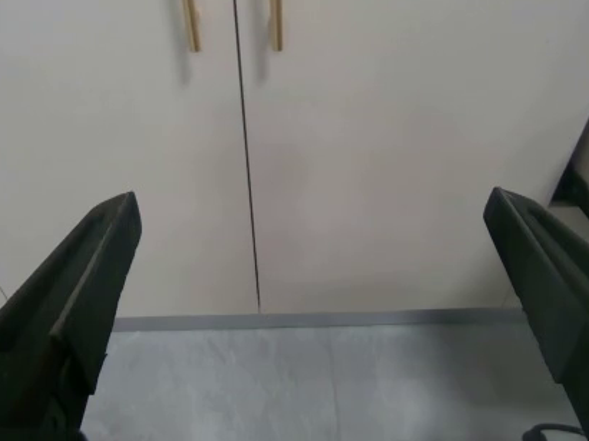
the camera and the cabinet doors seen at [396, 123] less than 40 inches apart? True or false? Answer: true
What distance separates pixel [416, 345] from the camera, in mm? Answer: about 885 millimeters
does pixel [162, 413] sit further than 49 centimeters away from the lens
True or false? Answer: true
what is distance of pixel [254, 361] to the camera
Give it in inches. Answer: about 34.0 inches
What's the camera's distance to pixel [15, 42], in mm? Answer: about 466 millimeters
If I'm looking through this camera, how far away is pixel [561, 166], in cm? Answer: about 62.1 centimeters
